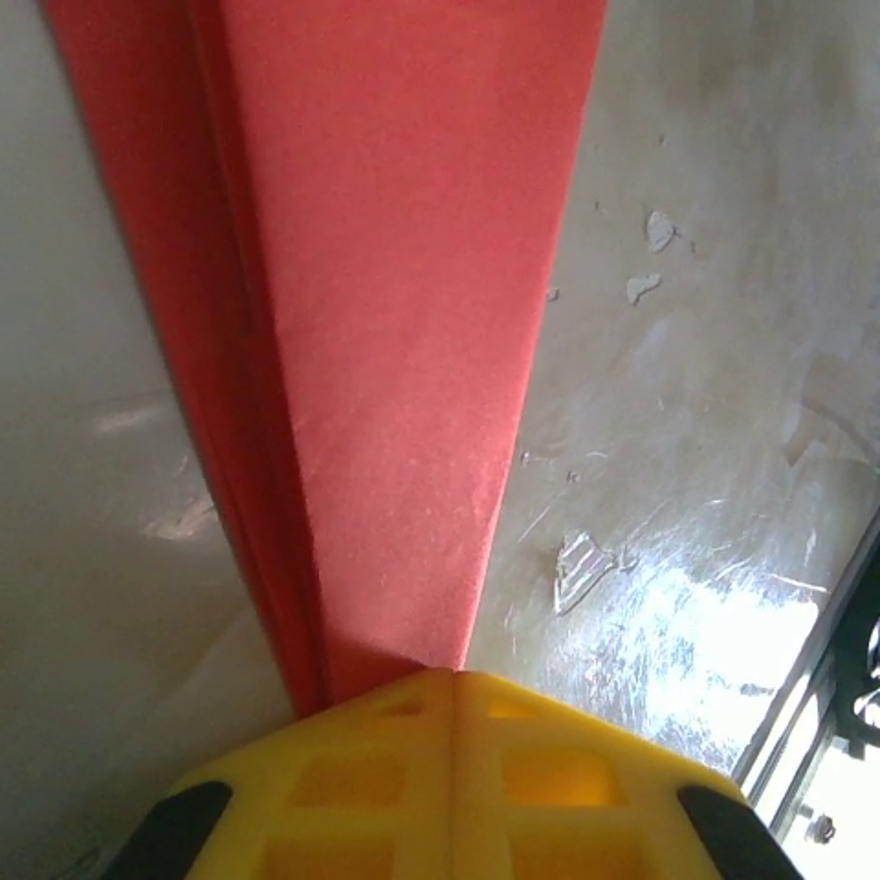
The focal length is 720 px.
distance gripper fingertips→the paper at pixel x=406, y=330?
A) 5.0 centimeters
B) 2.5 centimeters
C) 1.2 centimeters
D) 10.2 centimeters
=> A
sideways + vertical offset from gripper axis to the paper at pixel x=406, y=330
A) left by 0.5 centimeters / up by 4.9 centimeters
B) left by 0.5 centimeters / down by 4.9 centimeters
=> A
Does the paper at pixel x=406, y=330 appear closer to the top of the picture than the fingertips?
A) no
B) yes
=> B
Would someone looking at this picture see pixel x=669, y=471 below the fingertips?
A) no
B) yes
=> A
